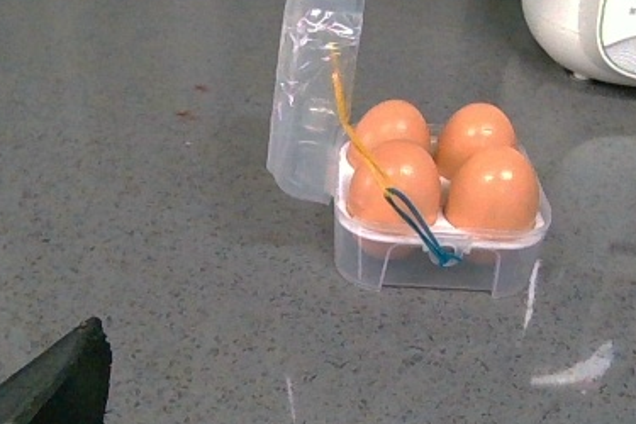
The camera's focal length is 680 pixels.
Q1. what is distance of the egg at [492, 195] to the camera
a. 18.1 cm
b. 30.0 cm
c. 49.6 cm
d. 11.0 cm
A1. b

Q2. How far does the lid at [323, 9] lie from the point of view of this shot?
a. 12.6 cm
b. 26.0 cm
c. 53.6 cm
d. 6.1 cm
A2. b

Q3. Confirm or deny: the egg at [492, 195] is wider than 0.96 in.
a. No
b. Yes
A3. b

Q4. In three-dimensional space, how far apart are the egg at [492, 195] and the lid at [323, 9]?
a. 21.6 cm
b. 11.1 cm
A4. b

